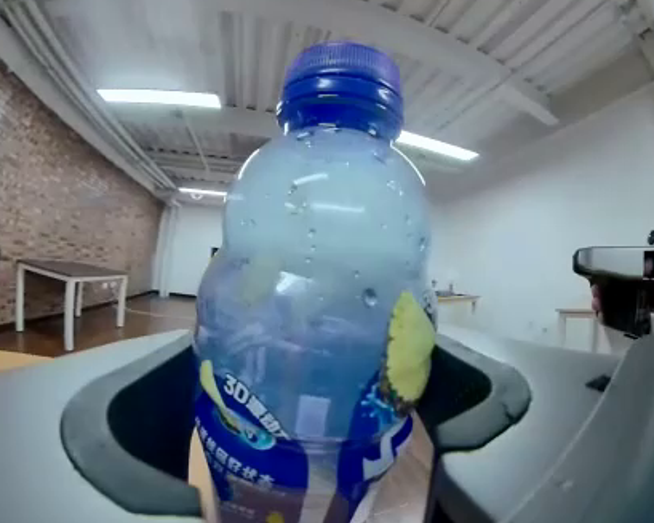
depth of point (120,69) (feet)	5.2
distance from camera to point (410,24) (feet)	4.0
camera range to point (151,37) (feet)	4.2
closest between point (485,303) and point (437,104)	point (437,104)
